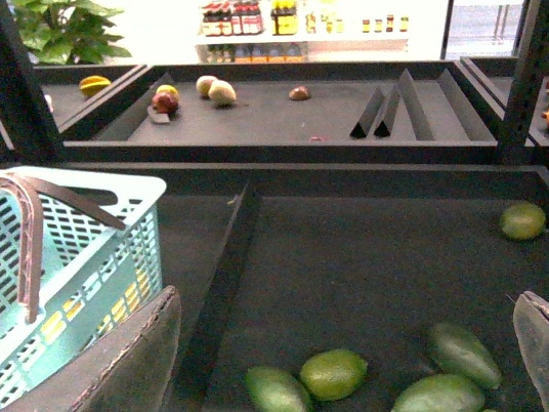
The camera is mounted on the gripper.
The photo places the lemon @ 332,374 at a depth of 49.1cm.
The breadth of the lemon @ 332,374 is about 7.4cm.
From the viewpoint of this photo, the basket is 44.7cm away.
